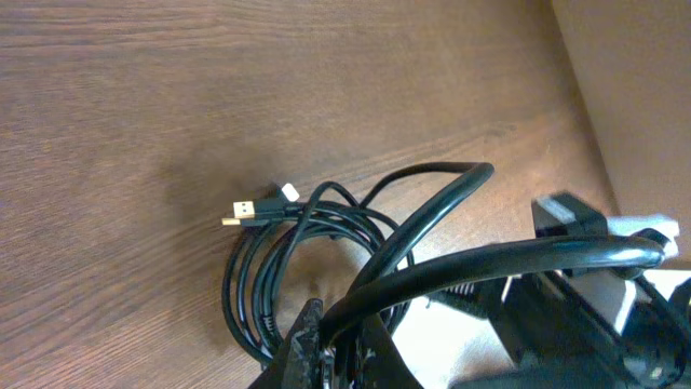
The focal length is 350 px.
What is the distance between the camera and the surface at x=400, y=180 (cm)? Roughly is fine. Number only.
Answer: 39
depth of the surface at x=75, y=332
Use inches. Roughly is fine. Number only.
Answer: 8
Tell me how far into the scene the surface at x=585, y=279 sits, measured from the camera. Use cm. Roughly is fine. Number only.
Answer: 22
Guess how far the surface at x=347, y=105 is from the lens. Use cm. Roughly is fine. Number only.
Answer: 36
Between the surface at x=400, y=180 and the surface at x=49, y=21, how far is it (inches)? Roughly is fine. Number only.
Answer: 12
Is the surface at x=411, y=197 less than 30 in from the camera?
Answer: Yes.
